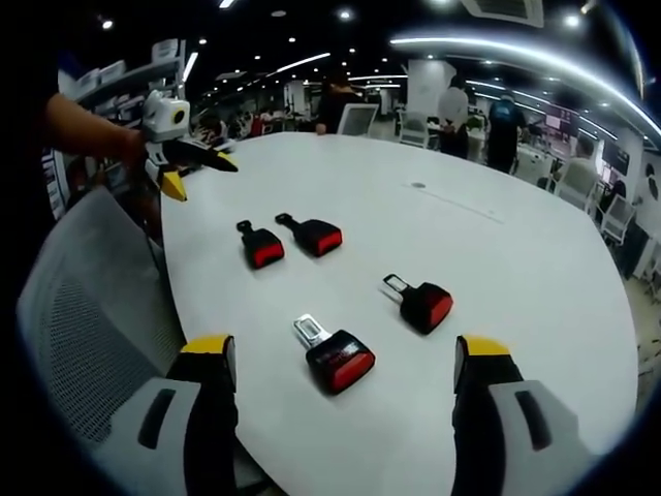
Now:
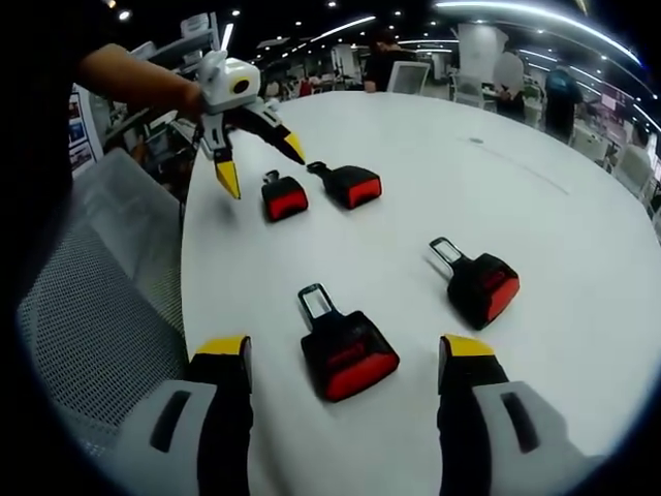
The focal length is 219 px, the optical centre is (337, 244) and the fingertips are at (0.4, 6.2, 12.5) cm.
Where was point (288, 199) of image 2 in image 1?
[268, 250]
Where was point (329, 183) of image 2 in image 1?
[299, 235]
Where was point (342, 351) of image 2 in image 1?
[337, 355]
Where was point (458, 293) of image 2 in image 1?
[407, 312]
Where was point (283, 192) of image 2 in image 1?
[263, 244]
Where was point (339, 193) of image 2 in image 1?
[307, 243]
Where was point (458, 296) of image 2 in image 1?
[407, 313]
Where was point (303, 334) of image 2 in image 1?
[305, 351]
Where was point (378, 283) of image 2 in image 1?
[349, 310]
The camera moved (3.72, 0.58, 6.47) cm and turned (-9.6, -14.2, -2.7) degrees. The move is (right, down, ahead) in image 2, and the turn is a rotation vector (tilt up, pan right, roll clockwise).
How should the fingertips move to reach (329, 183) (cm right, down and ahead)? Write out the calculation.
Match in image 1: (299, 235)
Lens distortion: small
Corrected for the turn = (299, 235) rotated by (9.6, 14.2, 2.7) degrees = (355, 197)
Parallax in x = 355 − 329 = 26 px
Pixels from centre = 355 − 337 = 18 px
Depth = (focal length × move right − pixels from centre × move ahead) / parallax = (219 × 3.72 − 18 × 6.47) / 26 = (814.68 − 116.46) / 26 = 698.22 / 26 = 26.9 cm
Right of the camera ≈ -0.9 cm
Down from the camera ≈ -7.8 cm
Offset = (right, down, depth) − fingertips = (-0.9, -7.8, 26.9) − (0.4, 6.2, 12.5) = (-1.3, -14.0, 14.4) cm
Between the fingers? no
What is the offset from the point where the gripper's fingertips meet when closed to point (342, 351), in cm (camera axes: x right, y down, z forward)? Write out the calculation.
Match in image 1: (337, 355)
Lens distortion: small
Corrected for the turn = (337, 355) rotated by (9.6, 14.2, 2.7) degrees = (386, 315)
Parallax in x = 386 − 342 = 44 px
Pixels from centre = 386 − 337 = 49 px
Depth = (focal length × move right − pixels from centre × move ahead) / parallax = (219 × 3.72 − 49 × 6.47) / 44 = (814.68 − 317.03) / 44 = 497.65 / 44 = 11.3 cm
Right of the camera ≈ 0.3 cm
Down from the camera ≈ 6.0 cm
Offset = (right, down, depth) − fingertips = (0.3, 6.0, 11.3) − (0.4, 6.2, 12.5) = (-0.1, -0.2, -1.2) cm
Between the fingers? yes
